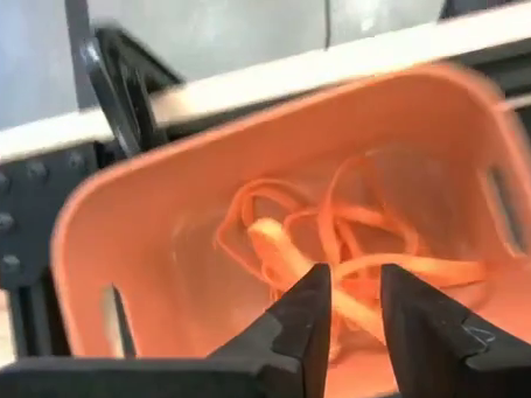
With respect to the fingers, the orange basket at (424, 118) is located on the right.
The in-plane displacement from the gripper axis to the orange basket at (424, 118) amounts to 0.027 metres right and 0.041 metres up.
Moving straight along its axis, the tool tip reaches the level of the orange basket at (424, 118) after 0.044 metres.
